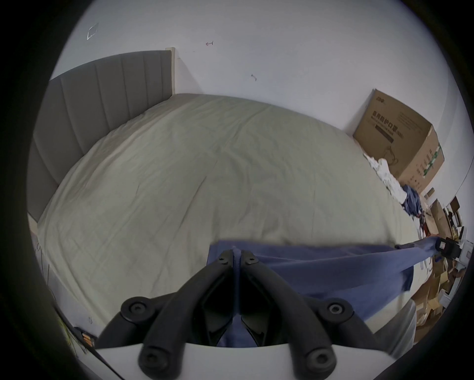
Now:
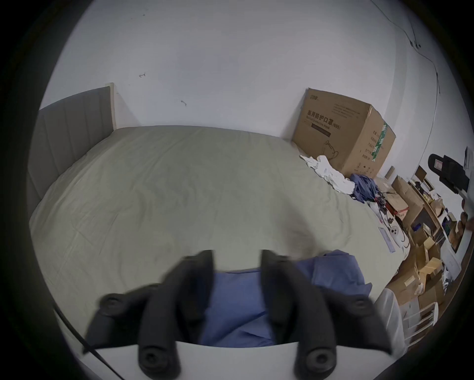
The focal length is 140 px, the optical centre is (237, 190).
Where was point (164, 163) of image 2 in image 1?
[248, 132]
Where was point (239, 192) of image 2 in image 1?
[327, 177]
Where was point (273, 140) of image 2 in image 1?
[339, 132]
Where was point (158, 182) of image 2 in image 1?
[249, 151]
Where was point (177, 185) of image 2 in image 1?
[270, 157]
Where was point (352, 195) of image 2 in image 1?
[402, 205]
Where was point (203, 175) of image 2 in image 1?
[292, 152]
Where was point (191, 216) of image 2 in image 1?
[293, 192]
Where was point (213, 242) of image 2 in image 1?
[317, 222]
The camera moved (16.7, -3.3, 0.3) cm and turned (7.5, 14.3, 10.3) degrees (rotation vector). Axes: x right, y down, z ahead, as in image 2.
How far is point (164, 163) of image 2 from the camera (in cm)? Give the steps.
Same point in image 1: (248, 132)
Lens distortion: too large to triangulate
Estimated depth ≈ 48.6 cm
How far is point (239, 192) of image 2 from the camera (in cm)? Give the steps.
Same point in image 1: (327, 177)
Lens distortion: too large to triangulate
Estimated depth ≈ 43.8 cm
